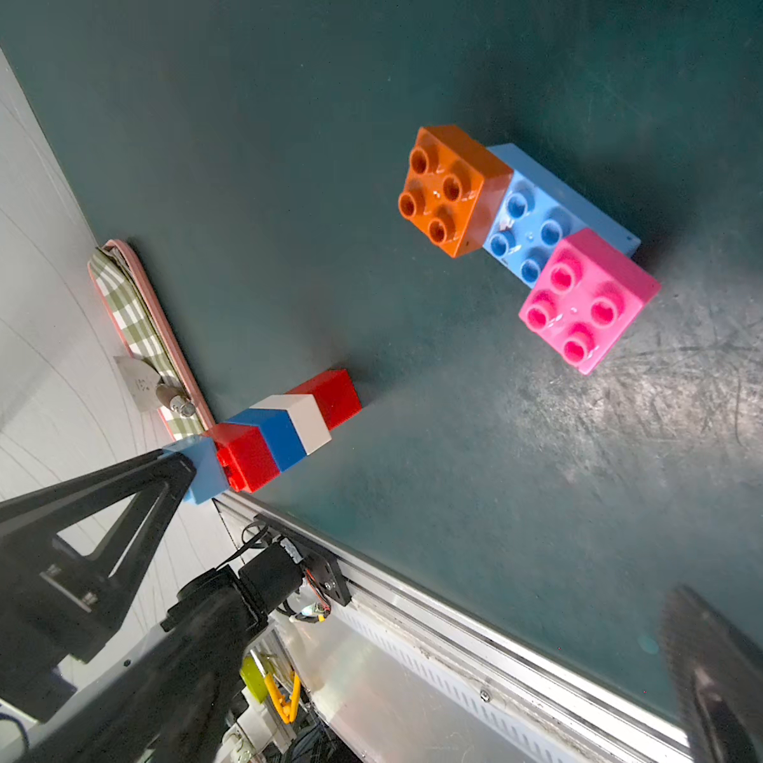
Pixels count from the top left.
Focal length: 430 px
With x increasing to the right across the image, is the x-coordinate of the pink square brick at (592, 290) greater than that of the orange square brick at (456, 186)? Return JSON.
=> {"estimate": "yes"}
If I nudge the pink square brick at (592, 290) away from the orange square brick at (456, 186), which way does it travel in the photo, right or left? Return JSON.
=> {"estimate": "right"}
